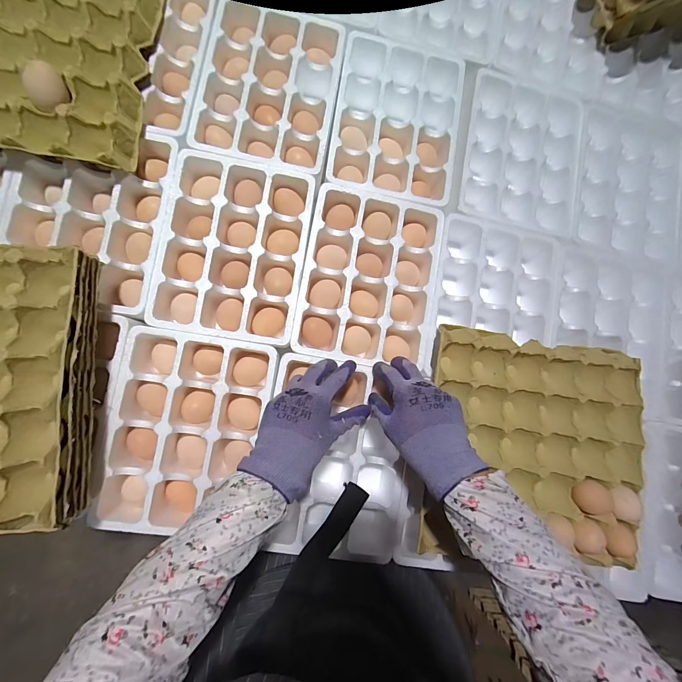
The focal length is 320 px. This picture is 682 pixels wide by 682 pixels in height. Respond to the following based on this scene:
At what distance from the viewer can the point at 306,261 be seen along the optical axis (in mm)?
438

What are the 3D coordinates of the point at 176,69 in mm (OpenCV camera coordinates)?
(-235, -388, 463)

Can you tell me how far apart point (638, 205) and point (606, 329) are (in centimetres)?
21.5

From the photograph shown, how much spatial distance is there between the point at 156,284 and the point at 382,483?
16.14 inches

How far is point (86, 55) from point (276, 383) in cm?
46.4

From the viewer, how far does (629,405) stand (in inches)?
17.82

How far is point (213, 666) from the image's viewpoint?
0.334m

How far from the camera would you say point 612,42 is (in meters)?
0.532

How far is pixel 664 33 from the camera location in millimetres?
555

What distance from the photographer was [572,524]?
0.408 meters

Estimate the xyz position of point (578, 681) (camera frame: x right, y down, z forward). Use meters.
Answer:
(0.174, 0.250, 0.238)

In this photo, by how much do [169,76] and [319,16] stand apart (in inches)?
9.26

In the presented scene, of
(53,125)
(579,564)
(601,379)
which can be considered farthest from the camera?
(601,379)

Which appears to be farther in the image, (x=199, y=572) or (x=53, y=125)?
(x=53, y=125)

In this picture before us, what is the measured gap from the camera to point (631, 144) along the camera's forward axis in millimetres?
531

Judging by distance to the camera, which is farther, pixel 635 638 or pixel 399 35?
pixel 399 35

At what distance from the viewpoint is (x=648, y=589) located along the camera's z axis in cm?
46.7

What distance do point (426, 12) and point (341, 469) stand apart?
27.90 inches

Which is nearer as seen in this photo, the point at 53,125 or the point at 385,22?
the point at 53,125

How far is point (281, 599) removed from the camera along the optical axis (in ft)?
1.132

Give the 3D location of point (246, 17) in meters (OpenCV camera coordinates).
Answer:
(-0.139, -0.476, 0.476)

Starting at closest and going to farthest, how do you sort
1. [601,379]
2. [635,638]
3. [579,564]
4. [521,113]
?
[635,638] → [579,564] → [601,379] → [521,113]

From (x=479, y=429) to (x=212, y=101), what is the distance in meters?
0.604
